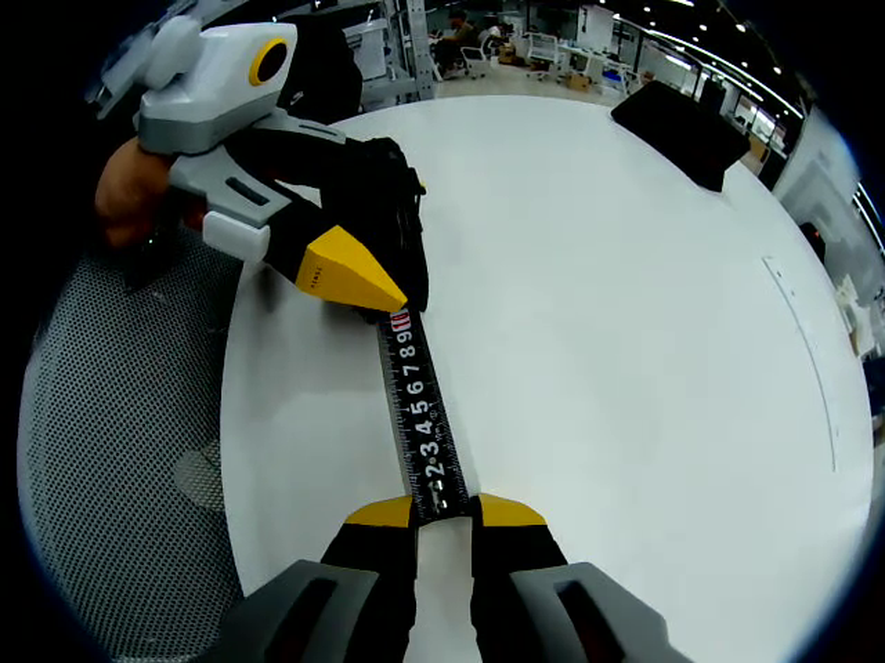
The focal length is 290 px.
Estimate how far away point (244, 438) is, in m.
0.145
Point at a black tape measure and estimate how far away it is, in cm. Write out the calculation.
Position in the image: (422, 431)
Endpoints: (393, 423), (444, 409)
Apparent size = sqrt((444 - 393)^2 + (423 - 409)^2) = 53 px
Actual size ≈ 2.3 cm
Depth = focal length * actual size / apparent size = 290 * 2.3 / 53 = 12.6 cm
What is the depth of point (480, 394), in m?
0.148
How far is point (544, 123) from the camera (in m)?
0.281
